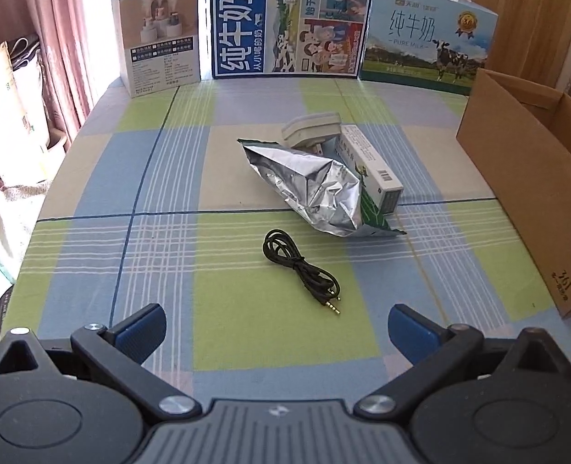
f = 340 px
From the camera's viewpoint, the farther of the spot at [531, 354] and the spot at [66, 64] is the spot at [66, 64].
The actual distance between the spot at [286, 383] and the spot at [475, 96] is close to 18 in.
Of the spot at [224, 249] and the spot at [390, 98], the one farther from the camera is the spot at [390, 98].
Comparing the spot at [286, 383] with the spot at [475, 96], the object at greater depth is the spot at [475, 96].
